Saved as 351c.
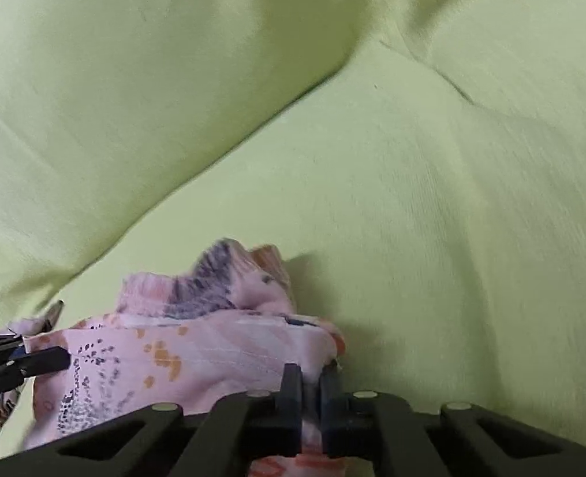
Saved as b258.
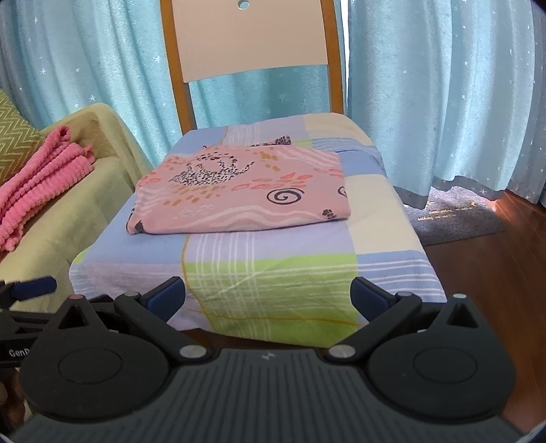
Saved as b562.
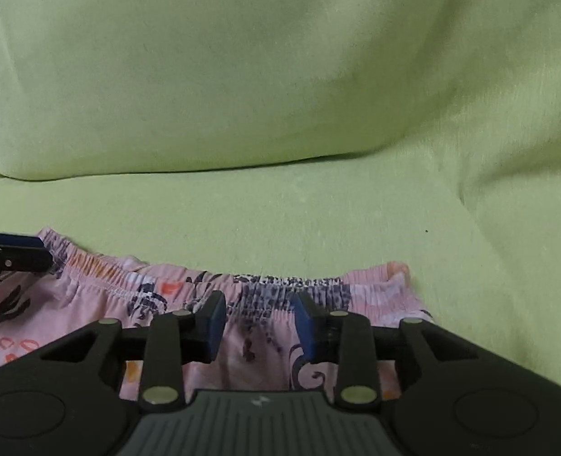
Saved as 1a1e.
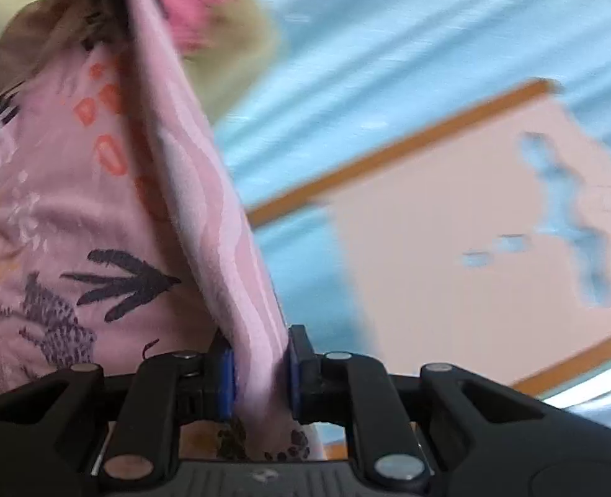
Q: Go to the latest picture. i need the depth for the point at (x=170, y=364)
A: Seen from the camera, the point at (x=170, y=364) lies at a depth of 0.092 m.
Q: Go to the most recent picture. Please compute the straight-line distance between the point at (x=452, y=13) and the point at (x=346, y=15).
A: As the crow flies, the point at (x=452, y=13) to the point at (x=346, y=15) is 0.232 m.
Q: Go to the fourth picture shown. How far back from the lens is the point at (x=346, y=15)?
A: The point at (x=346, y=15) appears at a camera distance of 0.912 m.
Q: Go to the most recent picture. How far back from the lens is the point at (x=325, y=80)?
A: The estimated depth of the point at (x=325, y=80) from the camera is 0.892 m.
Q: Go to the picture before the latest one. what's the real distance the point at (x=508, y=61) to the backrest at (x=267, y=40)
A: The distance of the point at (x=508, y=61) from the backrest at (x=267, y=40) is about 0.193 m.
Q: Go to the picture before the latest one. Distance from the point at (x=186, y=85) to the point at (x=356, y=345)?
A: The actual distance between the point at (x=356, y=345) and the point at (x=186, y=85) is close to 0.279 m.
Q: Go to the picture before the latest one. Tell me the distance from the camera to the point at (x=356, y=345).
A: The range from the camera to the point at (x=356, y=345) is 0.079 m.
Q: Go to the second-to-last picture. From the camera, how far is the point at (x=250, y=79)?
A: The depth of the point at (x=250, y=79) is 0.273 m.
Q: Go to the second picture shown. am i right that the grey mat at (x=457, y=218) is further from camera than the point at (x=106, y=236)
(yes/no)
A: yes
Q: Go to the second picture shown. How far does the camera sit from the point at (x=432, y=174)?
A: From the lens, the point at (x=432, y=174) is about 0.831 m away.
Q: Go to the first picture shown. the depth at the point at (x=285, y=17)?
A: Measured from the camera, the point at (x=285, y=17) is 0.409 m away.
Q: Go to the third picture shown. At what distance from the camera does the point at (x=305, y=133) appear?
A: The point at (x=305, y=133) is at a depth of 0.319 m.
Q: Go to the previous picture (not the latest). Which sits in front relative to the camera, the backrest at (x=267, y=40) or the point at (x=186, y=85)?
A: Between the backrest at (x=267, y=40) and the point at (x=186, y=85), the one that comes first in depth is the backrest at (x=267, y=40).
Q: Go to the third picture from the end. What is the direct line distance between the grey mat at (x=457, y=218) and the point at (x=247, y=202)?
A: In the real scene, the grey mat at (x=457, y=218) and the point at (x=247, y=202) are separated by 0.988 m, point to point.
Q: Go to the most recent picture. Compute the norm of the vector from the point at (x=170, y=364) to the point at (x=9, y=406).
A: The distance separating the point at (x=170, y=364) and the point at (x=9, y=406) is roughly 0.035 m.
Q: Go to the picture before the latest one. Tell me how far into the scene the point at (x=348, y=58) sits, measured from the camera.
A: The camera is separated from the point at (x=348, y=58) by 0.253 m.
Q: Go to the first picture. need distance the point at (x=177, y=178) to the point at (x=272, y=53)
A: Measured in 3D, the distance from the point at (x=177, y=178) to the point at (x=272, y=53) is 0.217 m.
